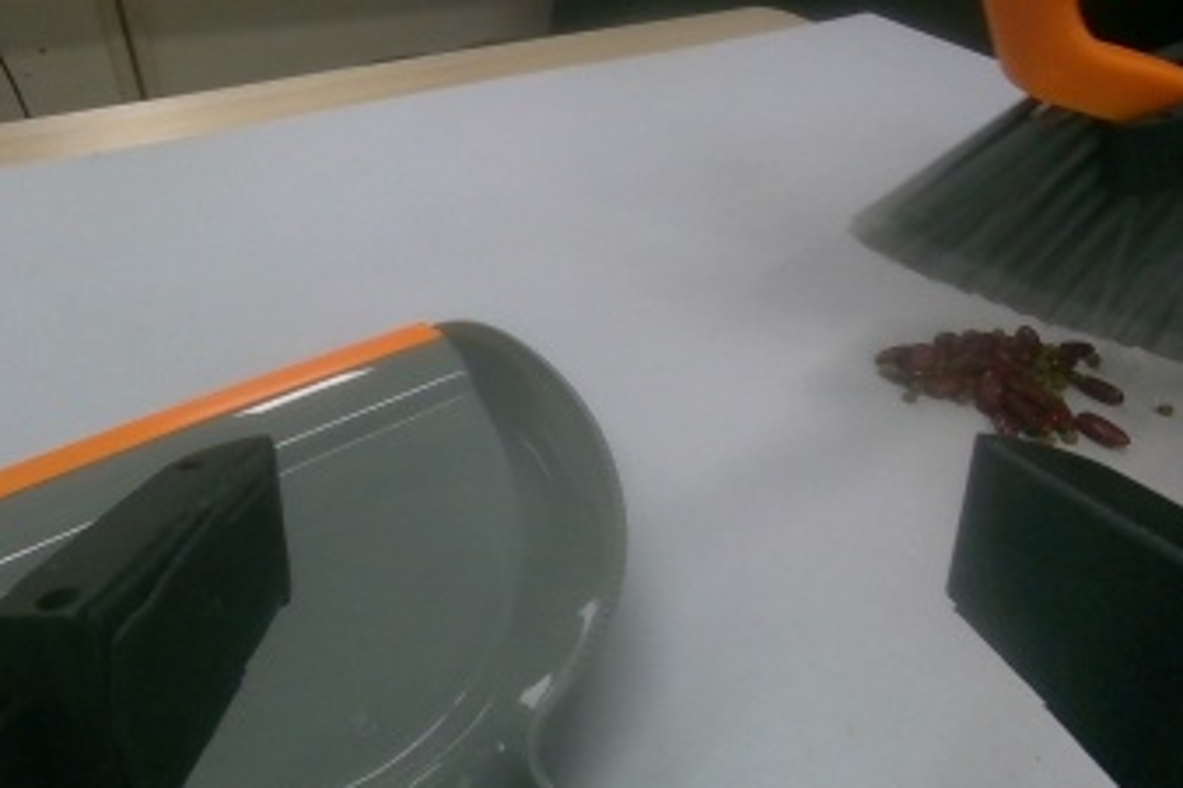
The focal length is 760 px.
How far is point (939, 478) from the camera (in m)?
0.234
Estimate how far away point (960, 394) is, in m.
0.264
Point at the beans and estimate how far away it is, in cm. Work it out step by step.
Pixel: (1009, 379)
Edges: (878, 368), (1122, 392)
Span in the image = √((1122 − 878)² + (392 − 368)²) = 245 px
Real span ≈ 9.0 cm
Distance = focal length × real span ÷ span in the image = 760 × 9.0 ÷ 245 = 27.9 cm
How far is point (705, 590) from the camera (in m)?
0.196
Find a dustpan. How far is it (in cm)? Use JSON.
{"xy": [467, 527], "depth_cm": 20.2}
